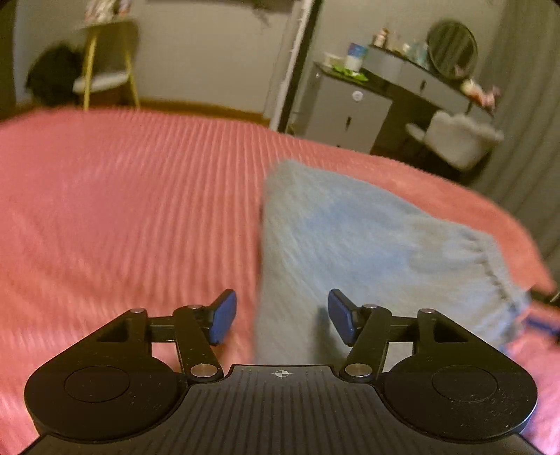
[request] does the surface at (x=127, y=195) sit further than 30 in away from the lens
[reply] nope
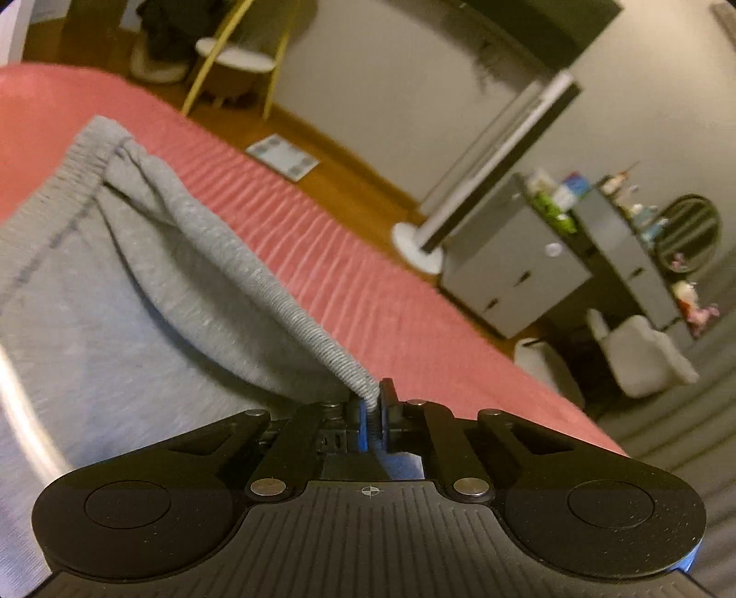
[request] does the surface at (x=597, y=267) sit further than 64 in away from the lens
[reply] nope
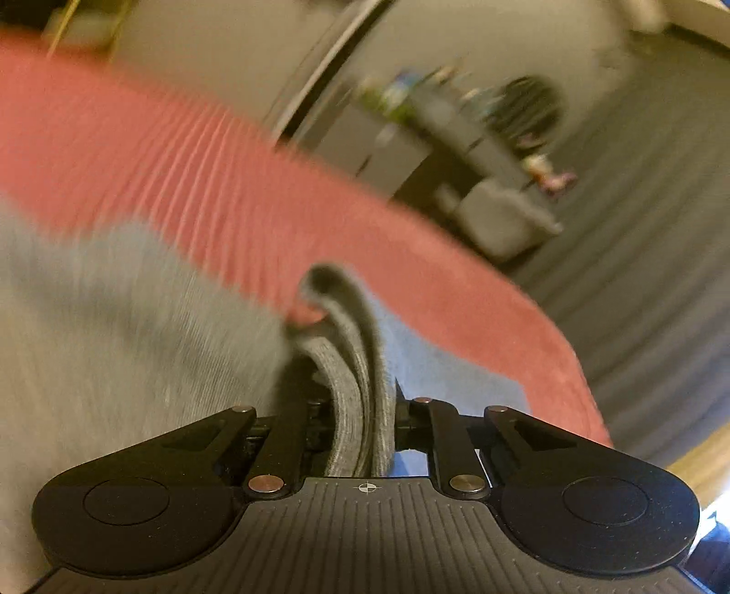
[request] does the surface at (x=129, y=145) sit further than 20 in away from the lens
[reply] nope
